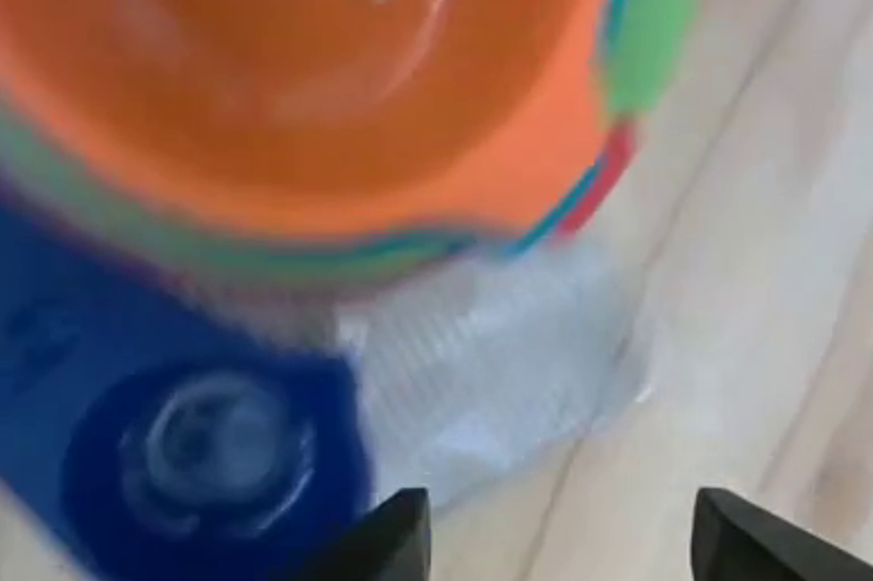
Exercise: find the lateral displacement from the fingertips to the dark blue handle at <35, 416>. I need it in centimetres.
I'd say 9.6 cm to the left.

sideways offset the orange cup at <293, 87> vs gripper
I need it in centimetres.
4.7 cm to the left, roughly.

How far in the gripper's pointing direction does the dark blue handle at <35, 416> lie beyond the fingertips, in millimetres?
That'd be 30 mm.

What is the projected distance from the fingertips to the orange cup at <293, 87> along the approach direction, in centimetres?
Approx. 4.7 cm.

